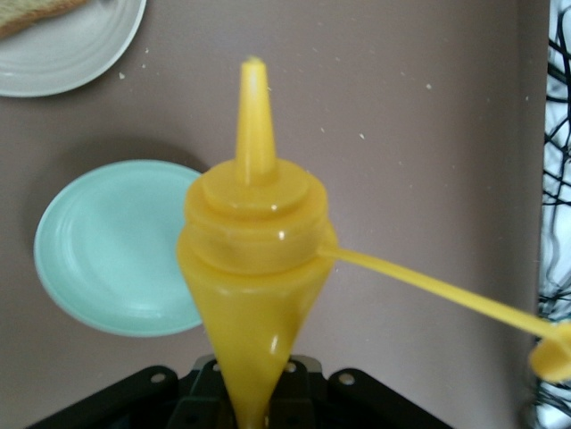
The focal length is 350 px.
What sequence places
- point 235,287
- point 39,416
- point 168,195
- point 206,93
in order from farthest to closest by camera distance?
point 39,416 > point 168,195 > point 206,93 > point 235,287

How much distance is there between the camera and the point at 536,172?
46.6cm

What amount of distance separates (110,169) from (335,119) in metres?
0.222

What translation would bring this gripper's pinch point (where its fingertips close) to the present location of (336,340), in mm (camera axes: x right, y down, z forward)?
(82, 121, 339)

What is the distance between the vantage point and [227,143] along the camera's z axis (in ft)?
1.118

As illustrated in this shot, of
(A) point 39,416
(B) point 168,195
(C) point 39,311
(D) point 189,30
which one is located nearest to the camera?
(D) point 189,30

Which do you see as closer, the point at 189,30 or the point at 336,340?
the point at 189,30

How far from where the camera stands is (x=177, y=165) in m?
0.311

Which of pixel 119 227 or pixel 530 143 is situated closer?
pixel 119 227

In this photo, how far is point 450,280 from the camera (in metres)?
0.512

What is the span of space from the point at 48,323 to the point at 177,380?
0.348m

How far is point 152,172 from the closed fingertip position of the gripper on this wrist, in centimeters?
21.7

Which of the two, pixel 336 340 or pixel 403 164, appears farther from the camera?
pixel 336 340

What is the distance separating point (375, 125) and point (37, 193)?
339 millimetres

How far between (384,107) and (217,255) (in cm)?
29.4

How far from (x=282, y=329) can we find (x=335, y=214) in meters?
0.282

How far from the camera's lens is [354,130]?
0.370 meters

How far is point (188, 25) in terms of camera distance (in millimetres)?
290

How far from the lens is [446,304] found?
53.4 centimetres

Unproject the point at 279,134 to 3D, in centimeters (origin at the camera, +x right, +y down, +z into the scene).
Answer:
(-0.8, -8.3, 35.1)

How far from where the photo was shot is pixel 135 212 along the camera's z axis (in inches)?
13.33

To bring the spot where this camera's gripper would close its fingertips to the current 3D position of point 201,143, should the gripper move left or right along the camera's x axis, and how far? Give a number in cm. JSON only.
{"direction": "left", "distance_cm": 7.3}

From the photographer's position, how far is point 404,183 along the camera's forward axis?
0.416 metres

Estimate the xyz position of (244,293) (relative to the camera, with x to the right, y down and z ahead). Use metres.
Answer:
(-0.016, 0.029, 0.131)

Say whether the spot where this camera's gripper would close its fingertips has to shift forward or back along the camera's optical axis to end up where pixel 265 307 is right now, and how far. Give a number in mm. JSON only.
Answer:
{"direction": "back", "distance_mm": 30}

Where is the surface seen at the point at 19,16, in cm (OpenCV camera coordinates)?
(-19.2, -14.2, 24.5)

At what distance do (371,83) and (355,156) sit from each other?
77 millimetres
